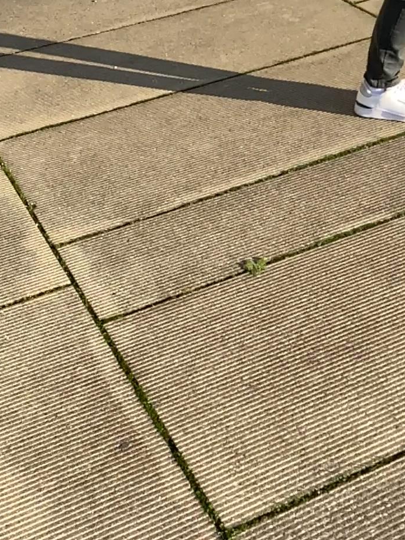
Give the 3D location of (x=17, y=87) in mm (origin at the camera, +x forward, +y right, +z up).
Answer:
(3578, -706, 702)

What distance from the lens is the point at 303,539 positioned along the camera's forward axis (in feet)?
5.69

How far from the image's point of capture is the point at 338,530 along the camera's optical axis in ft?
5.72

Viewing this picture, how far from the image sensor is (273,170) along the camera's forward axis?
9.45ft

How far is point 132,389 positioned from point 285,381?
13.6 inches

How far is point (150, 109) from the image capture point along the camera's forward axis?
3.33 m

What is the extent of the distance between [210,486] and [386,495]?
347 mm

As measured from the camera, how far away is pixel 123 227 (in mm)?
2691

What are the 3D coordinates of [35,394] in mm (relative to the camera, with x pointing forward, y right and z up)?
(2145, -379, -283)

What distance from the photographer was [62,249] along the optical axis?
2624 millimetres

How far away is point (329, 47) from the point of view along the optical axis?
3.57 metres

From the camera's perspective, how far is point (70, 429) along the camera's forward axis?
2.04 meters

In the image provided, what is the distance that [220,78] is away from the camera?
348cm

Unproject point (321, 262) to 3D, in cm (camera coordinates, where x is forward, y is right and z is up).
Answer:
(245, 31, 2)
